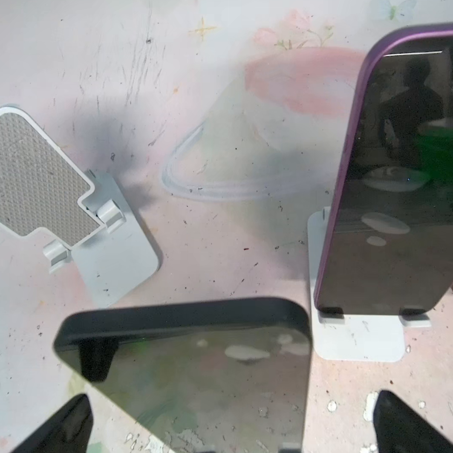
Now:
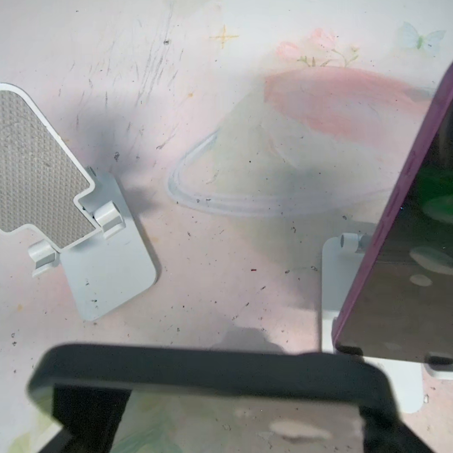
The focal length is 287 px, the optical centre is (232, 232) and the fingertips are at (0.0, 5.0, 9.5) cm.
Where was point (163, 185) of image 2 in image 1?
[157, 179]
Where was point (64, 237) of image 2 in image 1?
[73, 236]
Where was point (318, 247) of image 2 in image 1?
[304, 222]
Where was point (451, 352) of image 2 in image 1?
[422, 303]
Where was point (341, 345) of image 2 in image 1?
[323, 307]
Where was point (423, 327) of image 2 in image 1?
[390, 283]
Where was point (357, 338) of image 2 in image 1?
[336, 299]
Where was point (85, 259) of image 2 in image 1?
[94, 254]
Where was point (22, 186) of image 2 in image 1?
[32, 194]
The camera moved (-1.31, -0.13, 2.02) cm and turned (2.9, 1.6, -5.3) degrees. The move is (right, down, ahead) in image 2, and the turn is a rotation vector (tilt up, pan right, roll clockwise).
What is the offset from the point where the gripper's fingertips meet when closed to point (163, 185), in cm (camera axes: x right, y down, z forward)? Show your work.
In image 1: (157, 179)
Lens distortion: small
Corrected for the turn = (157, 179) rotated by (-2.9, -1.6, 5.3) degrees = (154, 187)
Disparity in x = 154 - 163 = -9 px, too small to triangulate
Depth ≈ 25.5 cm
Right of the camera ≈ -6.2 cm
Down from the camera ≈ -4.0 cm
Offset = (right, down, depth) - fingertips = (-6.2, -4.0, 25.5) - (0.0, 5.0, 9.5) = (-6.2, -9.0, 16.0) cm
Is that point where the fingertips would close? no
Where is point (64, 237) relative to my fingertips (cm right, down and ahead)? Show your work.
In image 1: (73, 236)
Lens distortion: small
Corrected for the turn = (73, 236) rotated by (-2.9, -1.6, 5.3) degrees = (62, 235)
Disparity in x = 62 - 64 = -2 px, too small to triangulate
Depth ≈ 19.9 cm
Right of the camera = (x - centre x) · depth / focal length = (64 - 232) · 19.9 / 287 = -11.6 cm
Down from the camera = (y - centre y) · depth / focal length = (237 - 232) · 19.9 / 287 = 0.3 cm
Offset = (right, down, depth) - fingertips = (-11.6, 0.3, 19.9) - (0.0, 5.0, 9.5) = (-11.6, -4.7, 10.4) cm
Is that point where the fingertips would close? no
